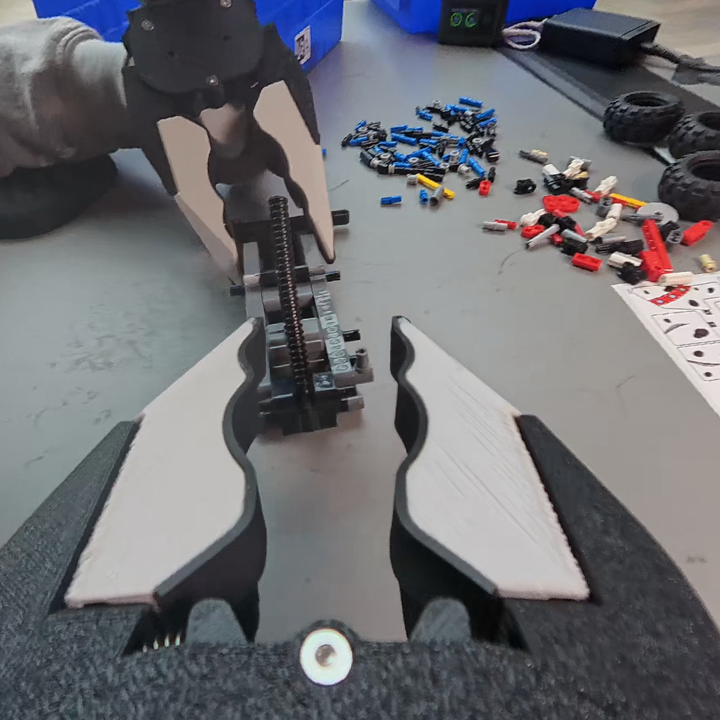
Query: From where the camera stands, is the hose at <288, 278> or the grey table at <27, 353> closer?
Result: hose
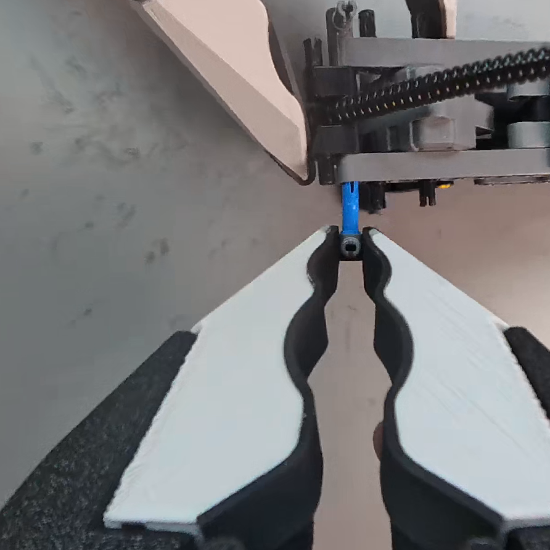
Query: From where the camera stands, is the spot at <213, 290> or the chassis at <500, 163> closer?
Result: chassis at <500, 163>
